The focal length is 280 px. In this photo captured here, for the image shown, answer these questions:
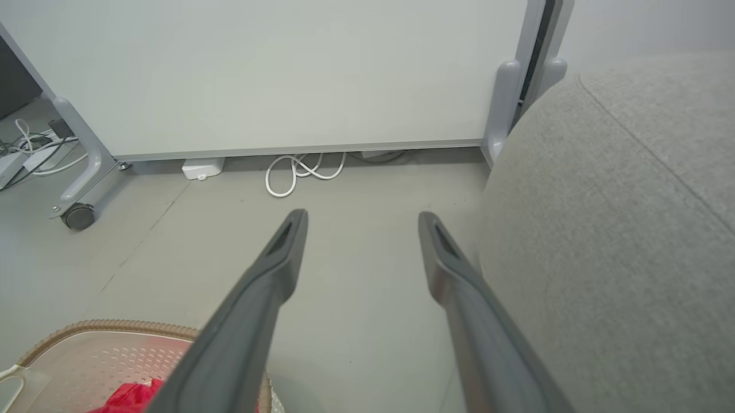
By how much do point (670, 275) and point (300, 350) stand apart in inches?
16.47

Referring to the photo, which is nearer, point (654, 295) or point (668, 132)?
point (654, 295)

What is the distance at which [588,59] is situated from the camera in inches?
19.17

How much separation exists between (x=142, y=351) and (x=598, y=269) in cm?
45.1

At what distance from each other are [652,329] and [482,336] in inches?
4.62

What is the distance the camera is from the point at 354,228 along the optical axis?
1.876ft

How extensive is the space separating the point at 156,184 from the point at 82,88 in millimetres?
263

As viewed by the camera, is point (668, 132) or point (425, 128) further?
point (425, 128)

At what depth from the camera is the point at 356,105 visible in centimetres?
57.7

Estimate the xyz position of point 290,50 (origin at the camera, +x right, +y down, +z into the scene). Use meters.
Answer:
(-0.138, -0.283, 0.509)

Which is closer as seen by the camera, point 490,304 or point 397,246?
point 490,304

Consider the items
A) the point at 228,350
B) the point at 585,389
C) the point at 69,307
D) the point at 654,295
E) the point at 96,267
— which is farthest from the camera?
the point at 96,267

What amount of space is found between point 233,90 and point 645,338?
0.668m

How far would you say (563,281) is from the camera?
17.6cm

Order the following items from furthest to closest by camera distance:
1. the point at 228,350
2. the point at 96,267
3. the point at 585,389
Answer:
the point at 96,267 → the point at 585,389 → the point at 228,350

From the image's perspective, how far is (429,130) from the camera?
0.609 metres

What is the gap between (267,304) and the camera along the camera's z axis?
7.2cm

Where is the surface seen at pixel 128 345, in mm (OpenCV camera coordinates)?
(-277, 164, 316)

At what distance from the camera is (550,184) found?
20.3cm

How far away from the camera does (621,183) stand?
0.154 meters

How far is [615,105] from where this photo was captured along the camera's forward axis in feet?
0.604

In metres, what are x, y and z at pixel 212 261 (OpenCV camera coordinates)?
(-0.297, 0.109, 0.542)

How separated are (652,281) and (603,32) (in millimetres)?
539
